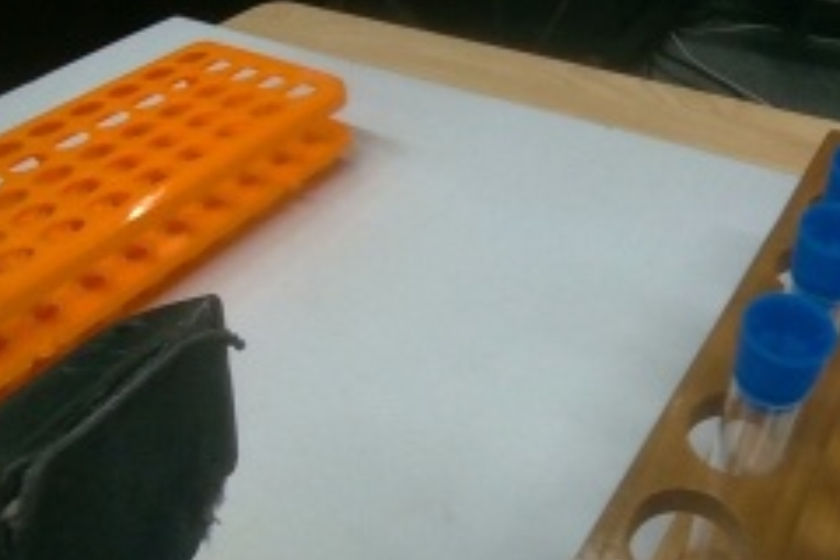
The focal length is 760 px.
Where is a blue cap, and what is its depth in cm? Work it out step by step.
Location: (785, 344)
Edges: (785, 295), (785, 404)
Size in the image = 404 - 295 = 109 px
True size ≈ 1.9 cm
Distance = focal length · true size / size in the image = 760 · 1.9 / 109 = 13.2 cm
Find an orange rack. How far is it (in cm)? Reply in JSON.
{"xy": [36, 229], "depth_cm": 31.3}
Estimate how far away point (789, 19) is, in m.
1.654
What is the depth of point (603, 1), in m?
1.612
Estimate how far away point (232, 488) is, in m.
0.266
